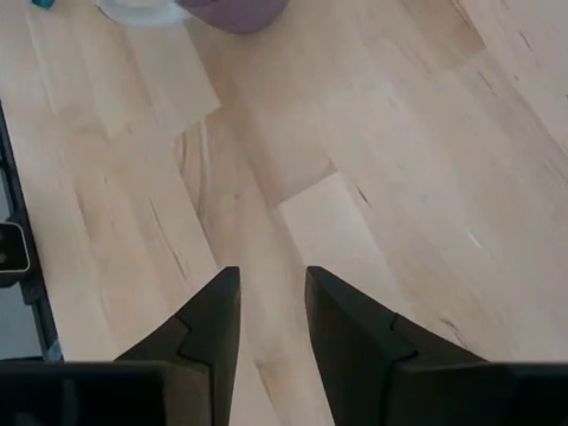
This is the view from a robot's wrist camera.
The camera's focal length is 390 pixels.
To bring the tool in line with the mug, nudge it left.
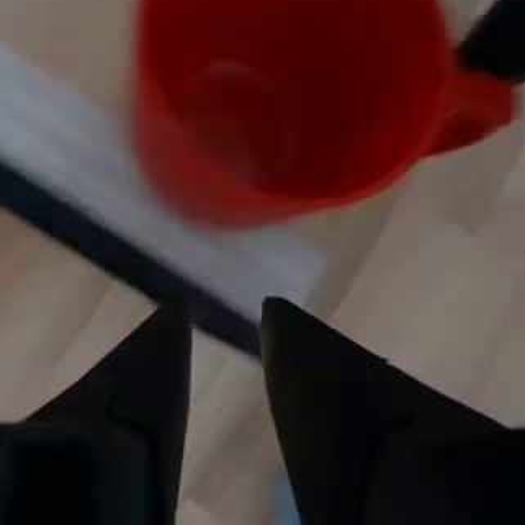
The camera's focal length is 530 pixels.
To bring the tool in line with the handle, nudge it right.
